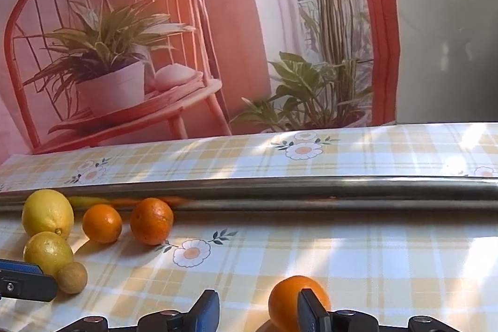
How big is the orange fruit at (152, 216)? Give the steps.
Real size ≈ 3.8 cm
Edge pixels: (141, 242), (160, 200)
Apparent size = √((160 - 141)² + (242 - 200)²) = 46 px
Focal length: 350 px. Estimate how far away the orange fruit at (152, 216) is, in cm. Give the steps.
Distance from the camera = focal length × real size / apparent size = 350 × 3.8 / 46 = 28.9 cm
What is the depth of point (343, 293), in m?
0.218
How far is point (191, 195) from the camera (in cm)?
29.4
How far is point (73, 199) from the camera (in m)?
0.331
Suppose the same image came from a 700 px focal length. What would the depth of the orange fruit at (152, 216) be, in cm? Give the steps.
Distance from the camera = focal length × real size / apparent size = 700 × 3.8 / 46 = 57.8 cm
